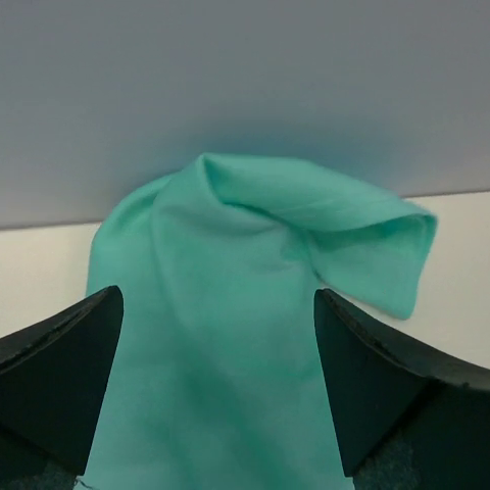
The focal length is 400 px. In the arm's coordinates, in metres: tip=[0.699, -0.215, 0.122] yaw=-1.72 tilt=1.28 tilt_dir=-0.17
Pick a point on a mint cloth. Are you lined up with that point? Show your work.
Mint cloth: at (236, 300)
Spot straight below the gripper: (212, 337)
Offset right in the picture ≈ 0.014 m
Offset up in the picture ≈ 0.021 m
Picture right, in the arm's axes = (cos(yaw), sin(yaw)) = (cos(-1.72), sin(-1.72)) = (-0.149, -0.989)
Picture up, in the arm's axes = (-sin(yaw), cos(yaw)) = (0.989, -0.149)
Move = offset right · picture right + offset up · picture up = 0.014 · (-0.149, -0.989) + 0.021 · (0.989, -0.149) = (0.019, -0.017) m
New position = tip + move = (0.699, -0.215) + (0.019, -0.017) = (0.718, -0.232) m
Length of the move = √(0.019² + (-0.017)²) = 0.025 m
Lined up (within 0.02 m)? 0.025 ≥ 0.02, so no
